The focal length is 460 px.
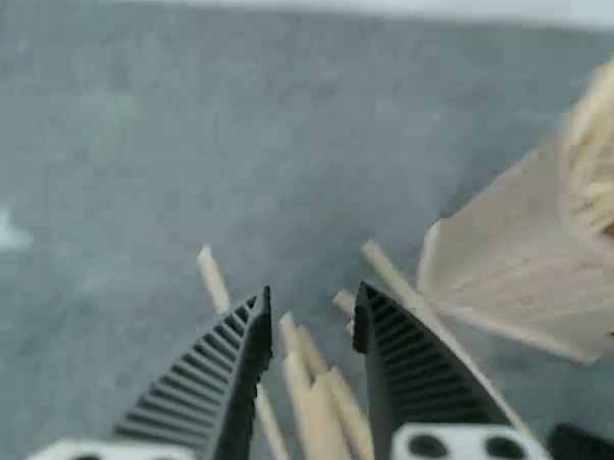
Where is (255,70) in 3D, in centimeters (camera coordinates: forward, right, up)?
(37.6, -4.2, 13.1)

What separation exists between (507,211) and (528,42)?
281 millimetres

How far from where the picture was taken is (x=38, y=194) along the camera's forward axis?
310mm

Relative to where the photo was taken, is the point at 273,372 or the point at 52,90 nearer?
the point at 273,372

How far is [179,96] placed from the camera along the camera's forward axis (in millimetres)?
356

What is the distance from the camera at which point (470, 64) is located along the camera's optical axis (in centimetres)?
41.7

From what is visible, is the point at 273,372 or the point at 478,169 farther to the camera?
the point at 478,169

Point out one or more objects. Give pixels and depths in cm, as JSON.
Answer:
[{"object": "basket", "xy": [513, 277], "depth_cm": 24.5}]

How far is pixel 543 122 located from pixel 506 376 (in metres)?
0.226

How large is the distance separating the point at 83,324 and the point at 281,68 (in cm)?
24.4

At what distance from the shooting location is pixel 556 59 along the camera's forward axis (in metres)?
0.438

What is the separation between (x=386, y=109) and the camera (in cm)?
38.2

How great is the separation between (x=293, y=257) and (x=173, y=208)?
3.57 inches

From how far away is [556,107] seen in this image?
0.415m

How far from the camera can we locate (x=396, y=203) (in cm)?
35.1

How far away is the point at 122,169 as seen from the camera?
32.6 cm

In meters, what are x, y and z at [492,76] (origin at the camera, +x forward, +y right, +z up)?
(0.416, 0.168, 0.139)

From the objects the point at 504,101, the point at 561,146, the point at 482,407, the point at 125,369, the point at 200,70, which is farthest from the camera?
the point at 504,101
